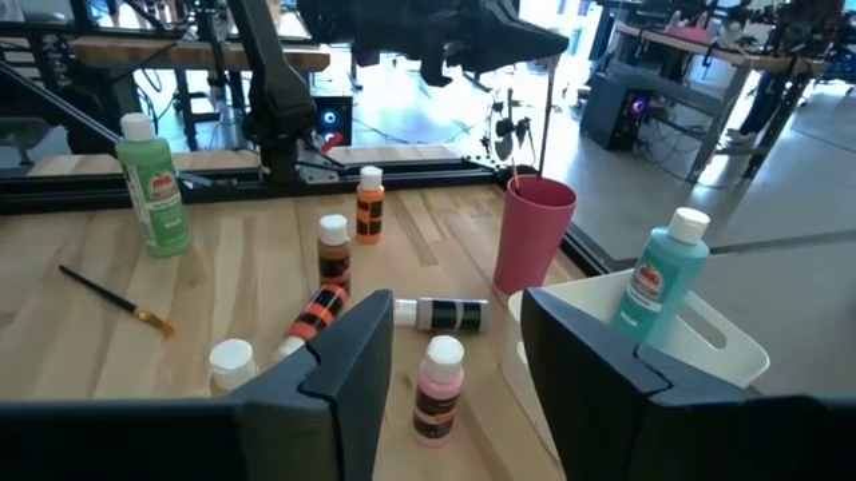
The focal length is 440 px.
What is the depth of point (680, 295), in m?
0.397
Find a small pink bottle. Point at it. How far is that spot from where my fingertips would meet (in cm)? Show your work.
Where the fingertips would meet: at (467, 310), depth ≈ 10.9 cm
Small pink bottle: at (442, 369), depth ≈ 30.5 cm
Ahead = object depth - fingertip depth = 30.5 - 10.9 = 19.6 cm
Right of the fingertips ≈ 0.1 cm
Down from the fingertips ≈ 7.5 cm
Straight-line distance = √(ahead² + right² + down²) = √(19.6² + 0.1² + 7.5²) = 21.0 cm
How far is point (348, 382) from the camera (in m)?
0.064
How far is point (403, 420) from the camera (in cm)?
36.9
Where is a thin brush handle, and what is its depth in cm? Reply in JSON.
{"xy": [121, 301], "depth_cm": 44.2}
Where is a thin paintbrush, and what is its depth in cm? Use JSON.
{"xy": [147, 315], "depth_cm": 42.9}
